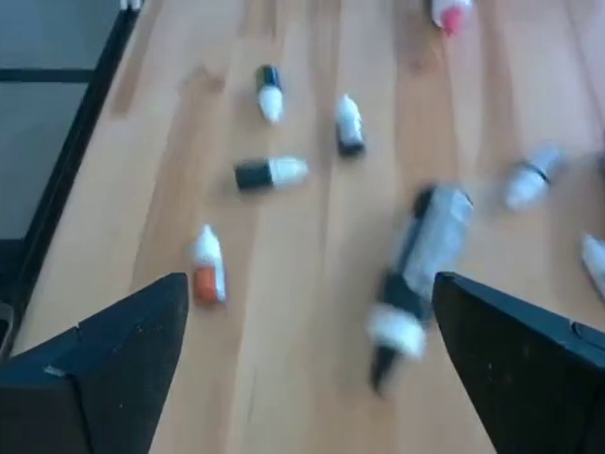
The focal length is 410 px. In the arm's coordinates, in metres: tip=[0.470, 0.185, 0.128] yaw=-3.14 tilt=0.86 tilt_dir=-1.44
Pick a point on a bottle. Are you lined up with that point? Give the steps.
Bottle: at (209, 266)
Going straight down, the gripper lands at: (337, 375)
Offset right in the image: about -0.073 m
Offset up in the image: about 0.061 m
Image right, in the arm's axes = (cos(yaw), sin(yaw)) = (cos(-3.14), sin(-3.14)) = (-1.000, -0.002)
Image up, in the arm's axes = (-sin(yaw), cos(yaw)) = (0.002, -1.000)
Move = offset right * image right + offset up * image up = -0.073 * (-1.000, -0.002) + 0.061 * (0.002, -1.000) = (0.073, -0.061) m
Goal = tip + move = (0.470, 0.185) + (0.073, -0.061) = (0.543, 0.124) m
Distance to move = sqrt(0.073^2 + (-0.061)^2) = 0.095 m
Lined up (within 0.02 m)? 0.095 >= 0.02, so no
